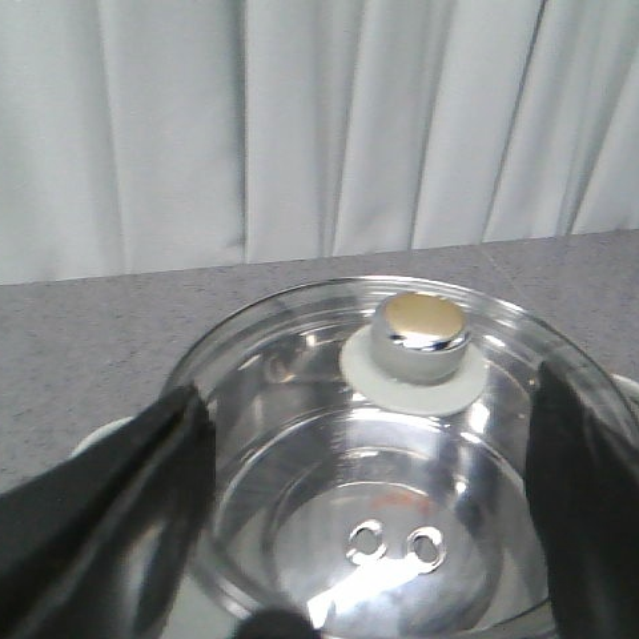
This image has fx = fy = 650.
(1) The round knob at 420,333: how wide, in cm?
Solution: 4.3 cm
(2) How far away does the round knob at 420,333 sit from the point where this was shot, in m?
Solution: 0.286 m
